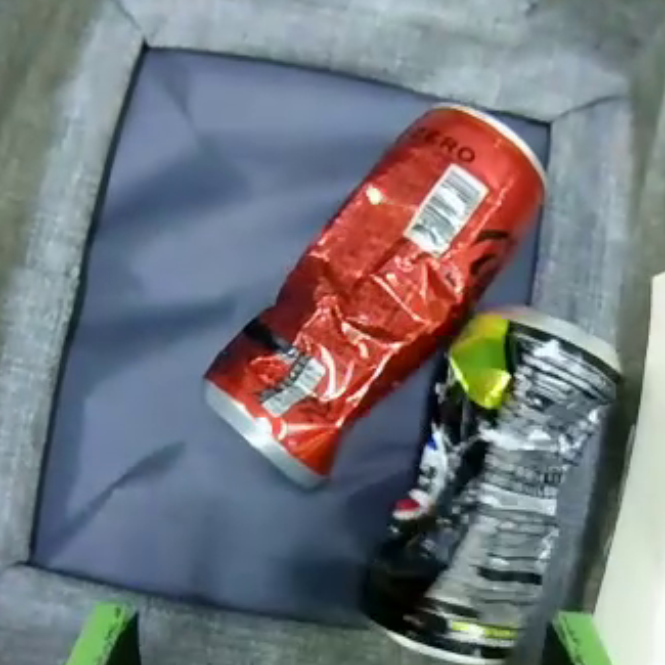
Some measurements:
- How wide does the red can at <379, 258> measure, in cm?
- 5.1 cm
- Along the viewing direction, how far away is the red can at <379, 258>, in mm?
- 216 mm
